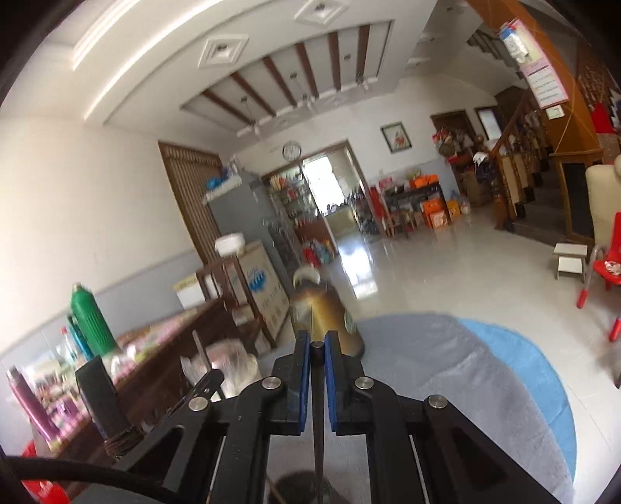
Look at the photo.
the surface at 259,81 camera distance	1.96 m.
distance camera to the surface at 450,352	0.37 m.
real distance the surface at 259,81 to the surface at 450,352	2.91 m.
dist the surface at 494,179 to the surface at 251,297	2.64 m.
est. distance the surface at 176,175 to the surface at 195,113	0.76 m.
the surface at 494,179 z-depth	1.88 m.
